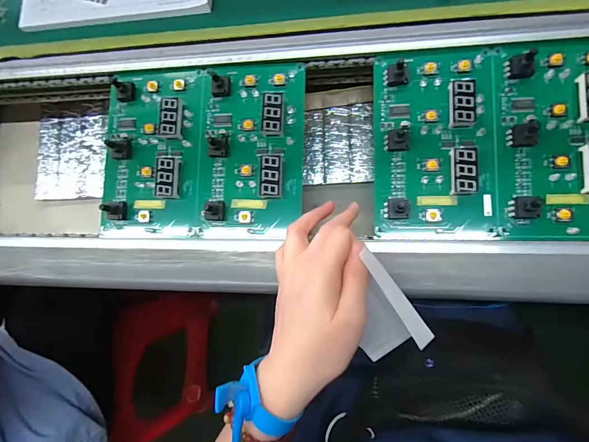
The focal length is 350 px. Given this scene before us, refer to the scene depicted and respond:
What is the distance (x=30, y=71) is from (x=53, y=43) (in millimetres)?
41

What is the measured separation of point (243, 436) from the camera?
0.801ft

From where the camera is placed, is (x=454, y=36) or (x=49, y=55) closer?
(x=454, y=36)

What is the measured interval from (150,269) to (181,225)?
5.0cm

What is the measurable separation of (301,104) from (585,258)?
0.266 metres

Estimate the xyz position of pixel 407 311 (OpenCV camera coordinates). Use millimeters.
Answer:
(84, 67, 258)

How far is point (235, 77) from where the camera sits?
0.348 meters

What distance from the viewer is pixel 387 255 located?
29.7 centimetres

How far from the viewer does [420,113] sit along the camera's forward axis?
0.317 metres

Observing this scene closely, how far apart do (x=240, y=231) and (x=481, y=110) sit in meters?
0.236

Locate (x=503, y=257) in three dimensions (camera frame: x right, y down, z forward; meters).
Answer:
(0.166, 0.030, 0.279)

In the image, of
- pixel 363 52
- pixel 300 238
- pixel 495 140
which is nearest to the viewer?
pixel 300 238

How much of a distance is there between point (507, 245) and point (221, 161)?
10.25 inches

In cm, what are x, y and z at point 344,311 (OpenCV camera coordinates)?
(3.2, 5.8, 22.5)

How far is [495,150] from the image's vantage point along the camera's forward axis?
0.993 ft

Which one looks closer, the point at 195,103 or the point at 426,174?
the point at 426,174

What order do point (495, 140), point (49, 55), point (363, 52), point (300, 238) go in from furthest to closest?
point (49, 55) > point (363, 52) > point (495, 140) > point (300, 238)

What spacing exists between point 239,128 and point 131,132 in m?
0.110

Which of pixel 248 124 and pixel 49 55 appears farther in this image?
pixel 49 55

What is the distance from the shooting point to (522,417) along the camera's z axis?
0.942 feet

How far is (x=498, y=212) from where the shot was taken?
0.971 ft

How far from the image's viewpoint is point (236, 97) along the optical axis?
1.132 feet

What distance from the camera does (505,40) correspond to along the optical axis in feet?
1.027
